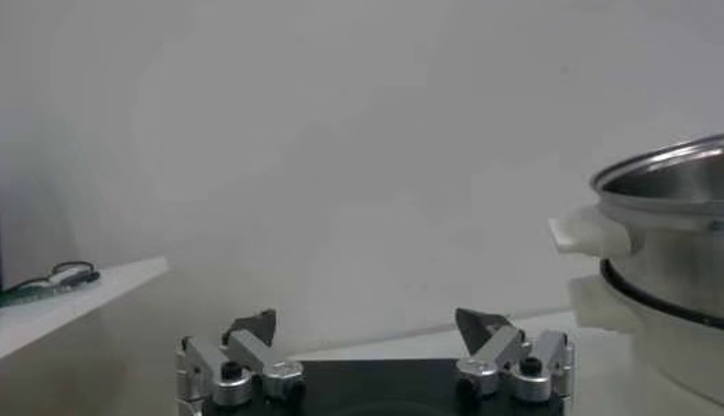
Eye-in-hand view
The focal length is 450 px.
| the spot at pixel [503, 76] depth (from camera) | 24.0 inches |
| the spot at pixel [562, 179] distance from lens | 24.3 inches |
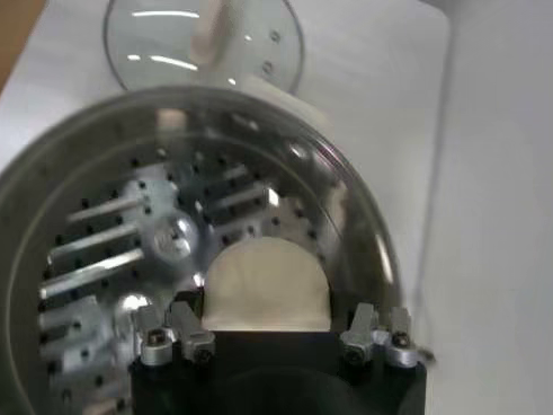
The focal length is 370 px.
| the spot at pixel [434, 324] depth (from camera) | 19.1 inches |
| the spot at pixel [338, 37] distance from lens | 22.8 inches |
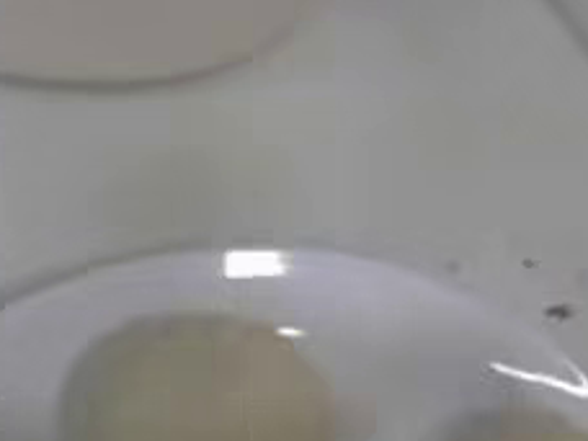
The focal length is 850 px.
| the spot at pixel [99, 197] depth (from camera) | 14.2 inches |
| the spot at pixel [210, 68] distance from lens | 15.9 inches |
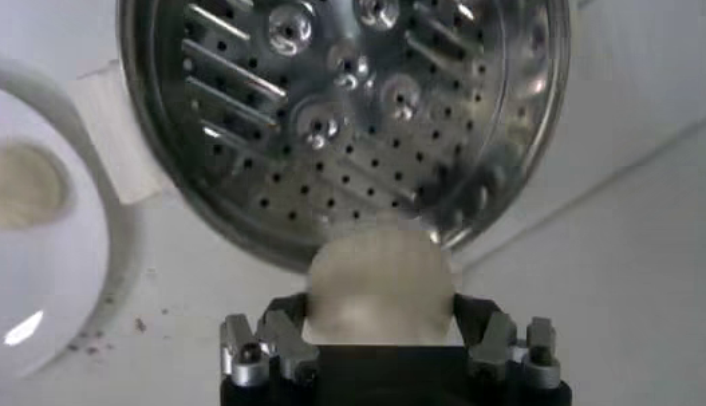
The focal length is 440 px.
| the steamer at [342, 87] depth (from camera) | 13.7 inches |
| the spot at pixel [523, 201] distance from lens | 23.1 inches |
